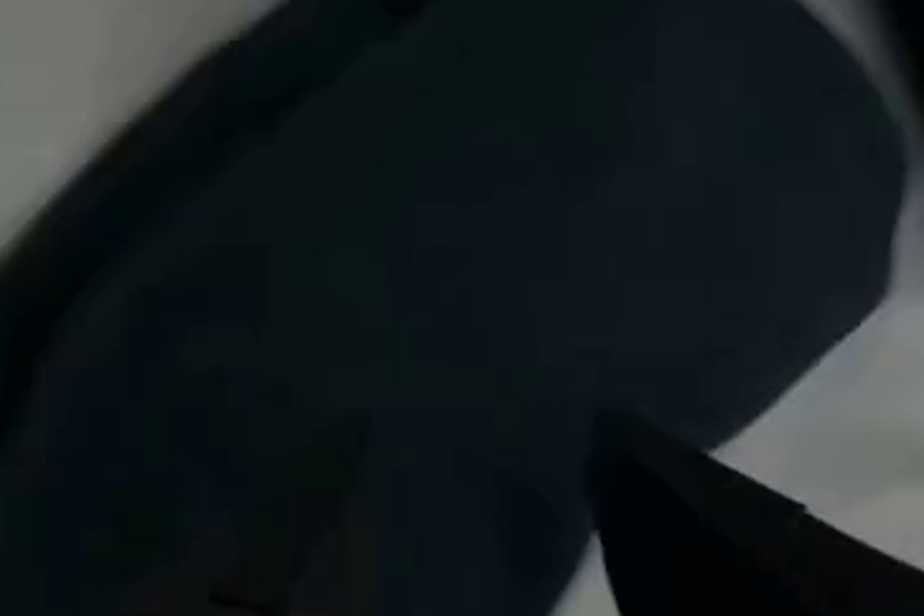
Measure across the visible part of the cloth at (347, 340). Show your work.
Physical size ~ 15.5 cm
Edge pixels: (124, 136), (580, 554)
Size in pixels = sqrt((580 - 124)**2 + (554 - 136)**2) = 619 px
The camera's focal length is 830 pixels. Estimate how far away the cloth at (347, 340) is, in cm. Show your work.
Depth = focal length * physical size / size in pixels = 830 * 15.5 / 619 = 20.8 cm
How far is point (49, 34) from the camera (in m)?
0.183
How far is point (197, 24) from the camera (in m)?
0.200
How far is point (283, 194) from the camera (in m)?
0.191
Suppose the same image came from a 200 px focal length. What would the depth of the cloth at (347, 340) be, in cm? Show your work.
Depth = focal length * physical size / size in pixels = 200 * 15.5 / 619 = 5.0 cm
